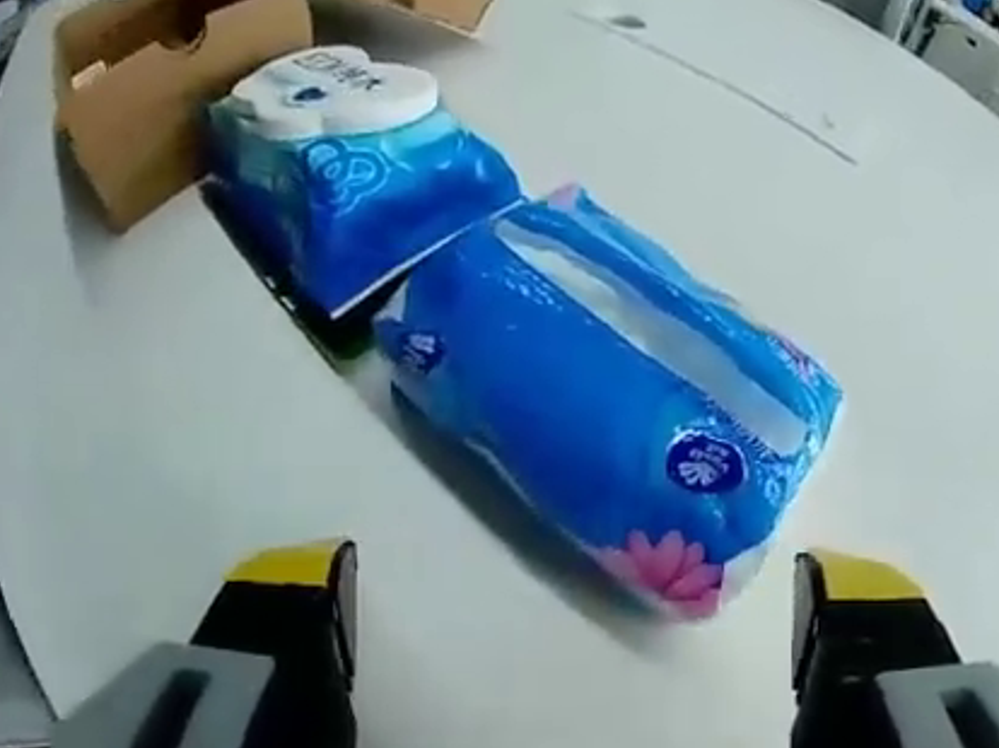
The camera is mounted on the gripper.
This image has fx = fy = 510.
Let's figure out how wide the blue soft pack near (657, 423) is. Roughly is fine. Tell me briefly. Looks like 80 millimetres.
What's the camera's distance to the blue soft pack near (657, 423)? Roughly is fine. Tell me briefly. Close to 124 millimetres.
